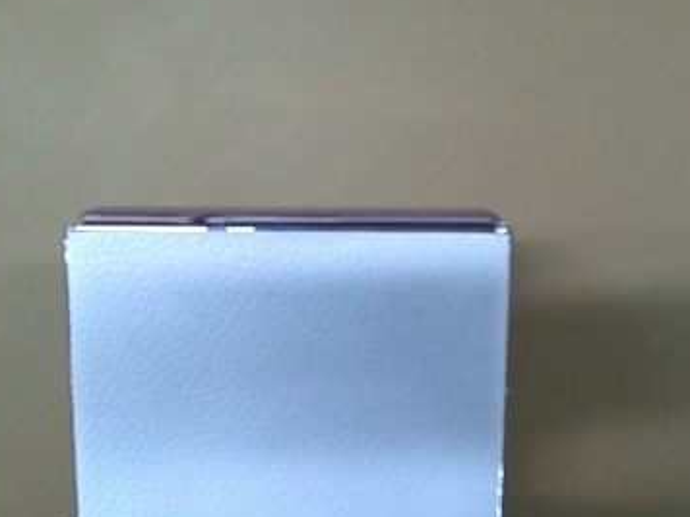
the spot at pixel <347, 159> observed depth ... 180 millimetres
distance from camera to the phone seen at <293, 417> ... 124 millimetres
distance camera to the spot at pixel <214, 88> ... 181 millimetres
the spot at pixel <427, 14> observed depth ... 178 millimetres
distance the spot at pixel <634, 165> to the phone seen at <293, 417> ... 105 millimetres
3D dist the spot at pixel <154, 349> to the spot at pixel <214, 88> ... 81 millimetres
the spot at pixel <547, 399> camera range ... 180 millimetres
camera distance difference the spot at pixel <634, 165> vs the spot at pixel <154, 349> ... 55 millimetres
